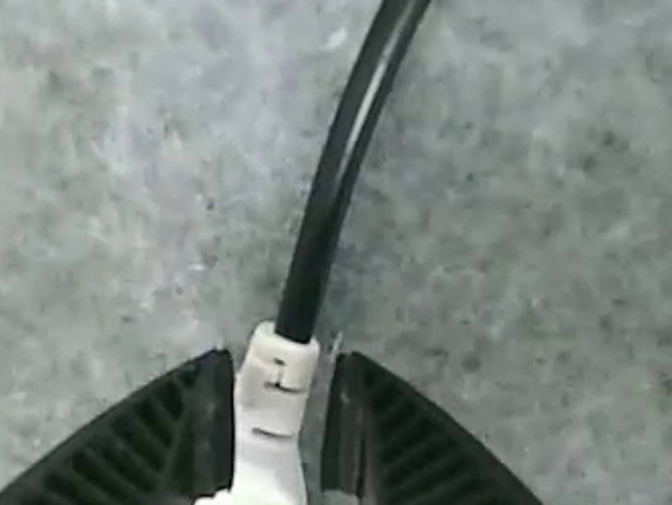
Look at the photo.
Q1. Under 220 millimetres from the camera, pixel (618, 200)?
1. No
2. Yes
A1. 2. Yes

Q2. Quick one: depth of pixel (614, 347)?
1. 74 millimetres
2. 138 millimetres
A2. 2. 138 millimetres

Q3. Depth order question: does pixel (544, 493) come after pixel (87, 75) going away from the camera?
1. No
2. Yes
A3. 2. Yes

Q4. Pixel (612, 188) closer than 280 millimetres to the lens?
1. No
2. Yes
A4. 2. Yes

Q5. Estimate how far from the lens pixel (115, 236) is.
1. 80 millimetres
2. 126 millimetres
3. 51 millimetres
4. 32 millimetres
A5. 2. 126 millimetres

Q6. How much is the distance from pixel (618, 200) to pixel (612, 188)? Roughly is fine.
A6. 2 millimetres

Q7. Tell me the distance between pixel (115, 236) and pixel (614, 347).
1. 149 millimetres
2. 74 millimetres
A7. 2. 74 millimetres

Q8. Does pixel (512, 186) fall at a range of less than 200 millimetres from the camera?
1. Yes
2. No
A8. 1. Yes

